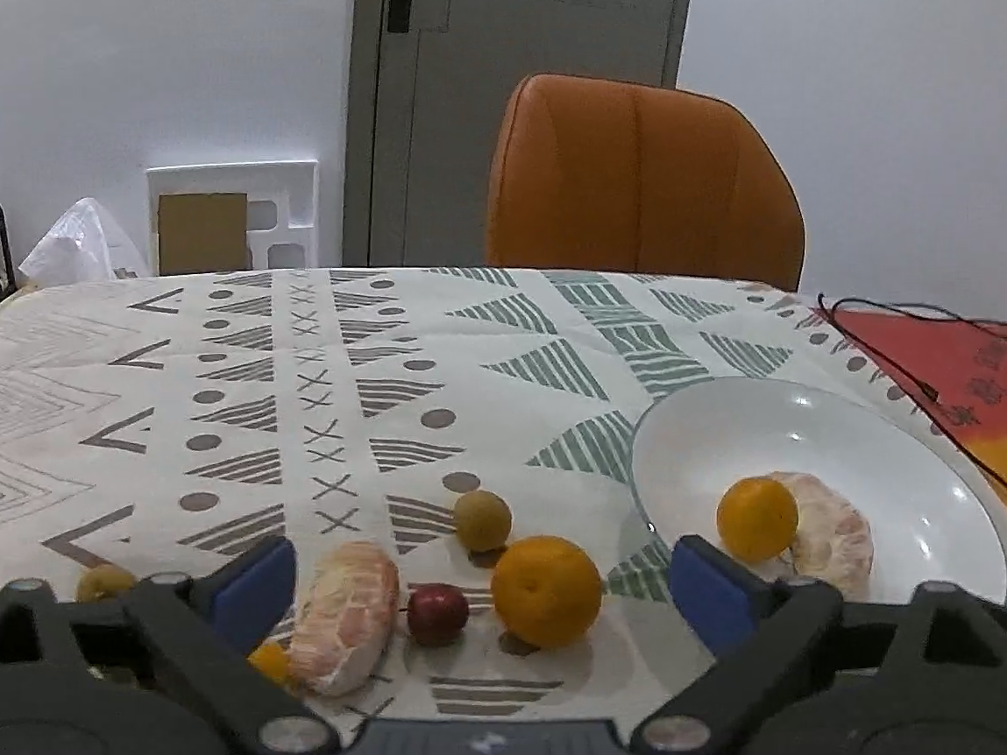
If this photo were printed on thin paper and viewed from the back against a light, which side would the white plate seen at (x=710, y=434) be on, left or right?
left
Would the gripper need to open less wide for the small orange seen at (x=544, y=585) than for the dark fruit seen at (x=437, y=609)?
no
Want the white plate seen at (x=710, y=434) closer to the image centre? Push it from which side, left or right?
right
Would the gripper need to open wider for the dark fruit seen at (x=437, y=609) than for the small orange seen at (x=544, y=585)?
no
